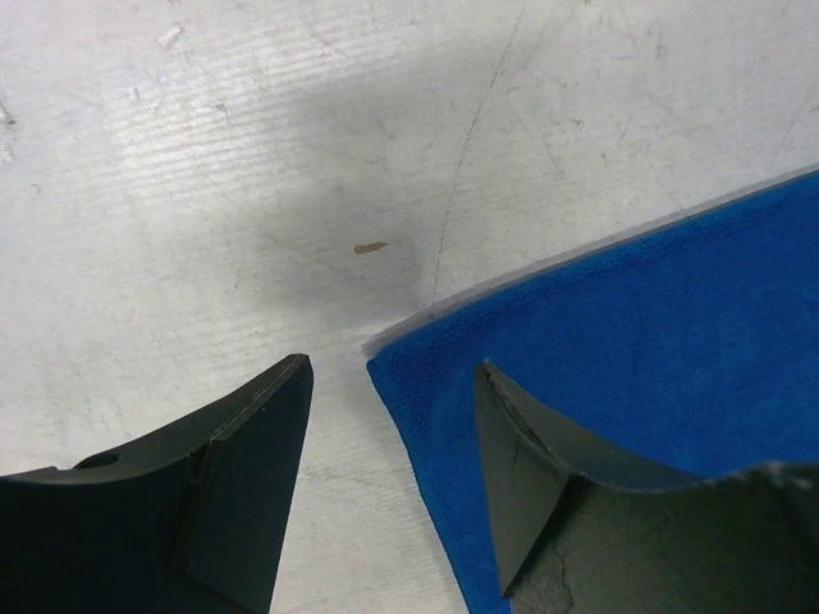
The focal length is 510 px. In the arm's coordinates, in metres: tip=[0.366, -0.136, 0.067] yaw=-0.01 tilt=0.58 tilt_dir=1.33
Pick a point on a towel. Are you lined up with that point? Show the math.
Towel: at (672, 339)
Spot straight below the gripper: (375, 313)
Error right in the picture ≈ 0.128 m
Error up in the picture ≈ -0.016 m
Picture right, in the arm's axes = (cos(yaw), sin(yaw)) = (cos(-0.01), sin(-0.01)) = (1.000, -0.010)
Picture up, in the arm's axes = (-sin(yaw), cos(yaw)) = (0.010, 1.000)
Move = error right · picture right + error up · picture up = 0.128 · (1.000, -0.010) + (-0.016) · (0.010, 1.000) = (0.128, -0.017) m
Target = tip + move = (0.366, -0.136) + (0.128, -0.017) = (0.494, -0.153) m
Distance to move = √(0.128² + (-0.017)²) = 0.129 m
Lined up (within 0.02 m)? 0.129 ≥ 0.02, so no
